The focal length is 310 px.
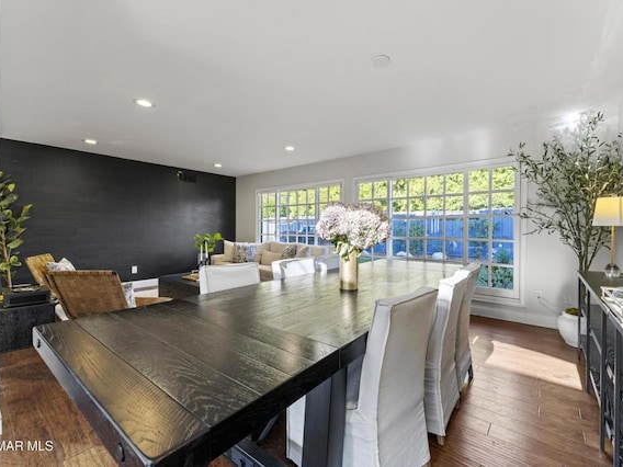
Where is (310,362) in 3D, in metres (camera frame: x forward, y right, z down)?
(0.95, 0.00, 0.39)

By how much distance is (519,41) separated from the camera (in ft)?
6.58

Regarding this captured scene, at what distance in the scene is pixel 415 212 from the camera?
460cm

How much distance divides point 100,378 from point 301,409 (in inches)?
34.0

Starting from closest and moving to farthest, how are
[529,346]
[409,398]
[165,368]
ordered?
[165,368] < [409,398] < [529,346]

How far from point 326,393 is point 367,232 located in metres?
0.97

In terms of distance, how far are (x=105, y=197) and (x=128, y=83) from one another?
3.42 meters

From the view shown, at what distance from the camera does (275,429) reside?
1.81 metres

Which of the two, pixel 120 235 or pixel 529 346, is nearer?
pixel 529 346

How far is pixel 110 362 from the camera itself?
3.09ft

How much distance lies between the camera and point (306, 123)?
12.2 feet

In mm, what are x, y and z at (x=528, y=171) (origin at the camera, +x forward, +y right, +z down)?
(3447, 2483, -710)

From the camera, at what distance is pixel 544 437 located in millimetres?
1678

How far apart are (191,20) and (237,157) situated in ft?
11.7

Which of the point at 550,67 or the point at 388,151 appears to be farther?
the point at 388,151

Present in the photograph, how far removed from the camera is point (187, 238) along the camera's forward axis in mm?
6561

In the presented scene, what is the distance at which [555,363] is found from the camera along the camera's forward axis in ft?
8.43

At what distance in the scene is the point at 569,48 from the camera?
2.06m

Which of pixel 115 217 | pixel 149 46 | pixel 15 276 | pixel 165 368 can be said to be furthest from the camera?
pixel 115 217

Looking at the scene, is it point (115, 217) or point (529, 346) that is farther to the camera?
point (115, 217)

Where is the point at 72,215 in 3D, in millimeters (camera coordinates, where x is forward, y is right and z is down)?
(5194, -3802, -291)

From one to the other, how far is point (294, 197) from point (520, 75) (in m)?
4.45

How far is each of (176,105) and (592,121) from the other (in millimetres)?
4197
